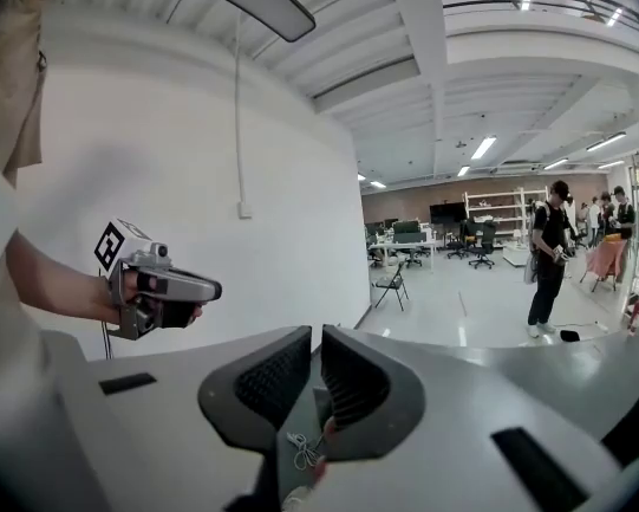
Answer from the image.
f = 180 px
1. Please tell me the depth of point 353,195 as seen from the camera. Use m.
2.329 metres
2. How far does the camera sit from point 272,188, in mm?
1176 millimetres
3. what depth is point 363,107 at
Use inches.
70.0 inches
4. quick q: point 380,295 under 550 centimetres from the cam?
yes
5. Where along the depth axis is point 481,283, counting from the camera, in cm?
290.1 centimetres
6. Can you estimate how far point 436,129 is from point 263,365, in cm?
324.5 centimetres
